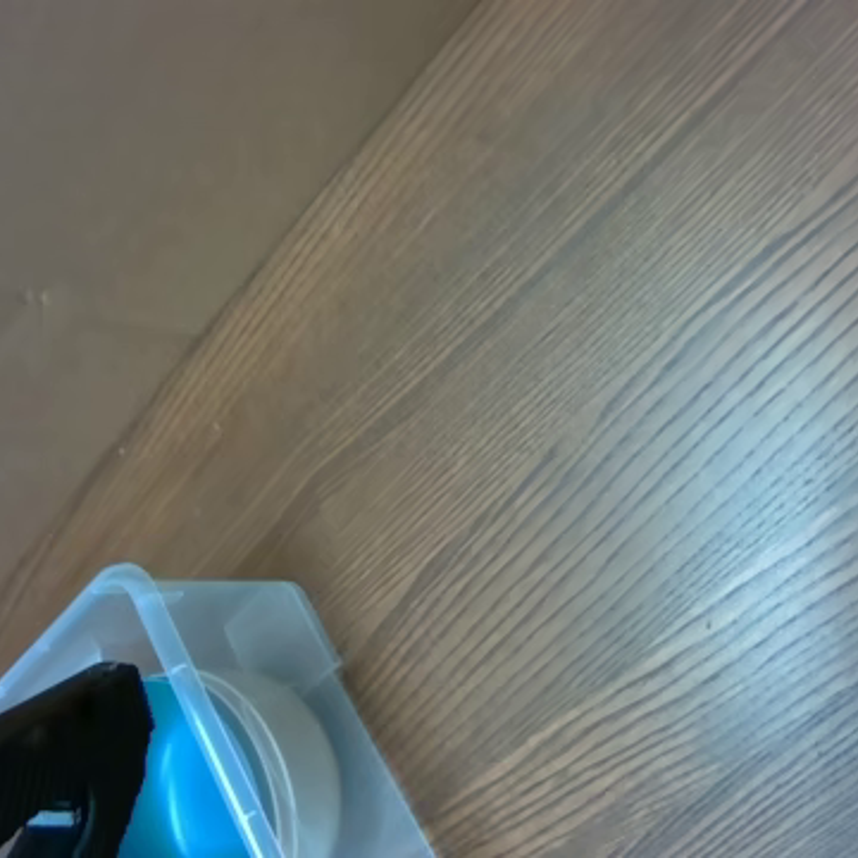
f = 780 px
how much distance between gripper fingers and the container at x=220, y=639
Answer: 16.9 inches
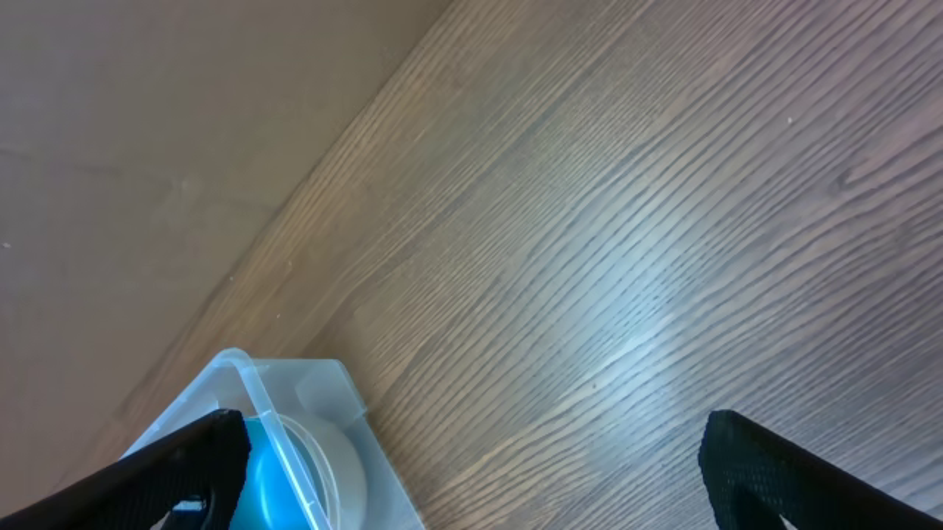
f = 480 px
how much distance between gripper fingers and the container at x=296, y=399
Answer: 17.3 inches
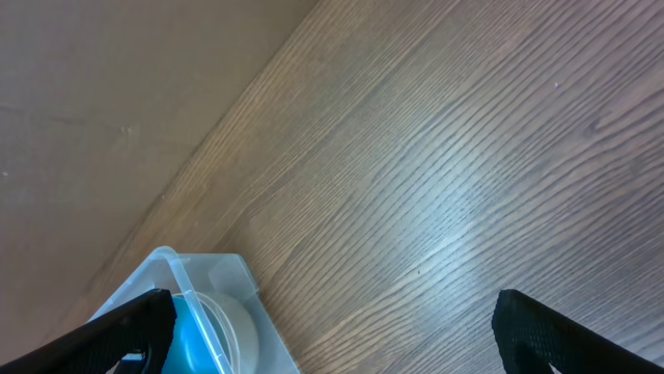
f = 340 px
how much distance between gripper fingers and the container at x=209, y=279
Answer: 17.4 inches
